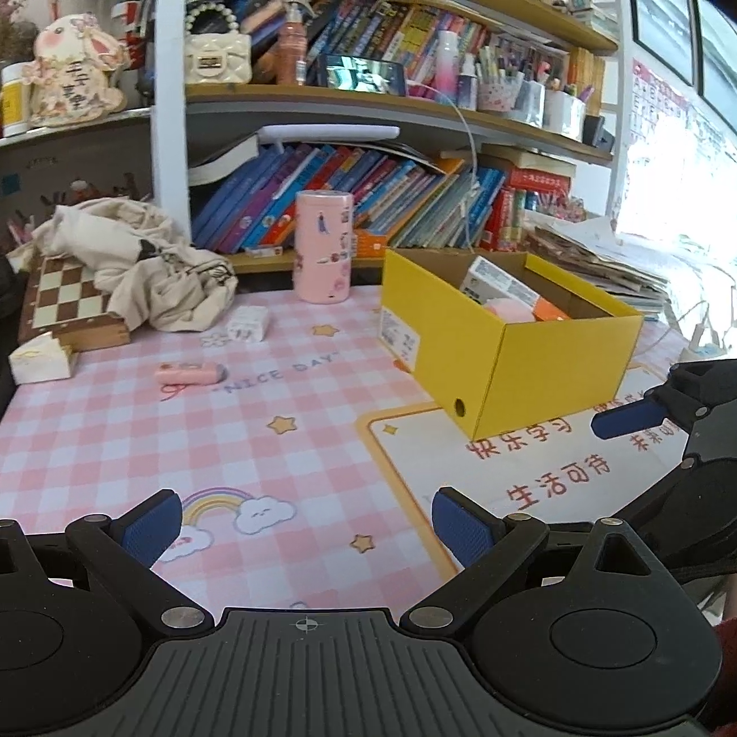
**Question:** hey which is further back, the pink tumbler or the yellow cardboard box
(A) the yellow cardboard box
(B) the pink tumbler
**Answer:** B

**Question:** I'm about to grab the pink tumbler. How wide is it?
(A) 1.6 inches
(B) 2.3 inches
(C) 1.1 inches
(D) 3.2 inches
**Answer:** D

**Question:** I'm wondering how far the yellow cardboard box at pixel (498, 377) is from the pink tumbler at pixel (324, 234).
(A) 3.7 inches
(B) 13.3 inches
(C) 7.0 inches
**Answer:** B

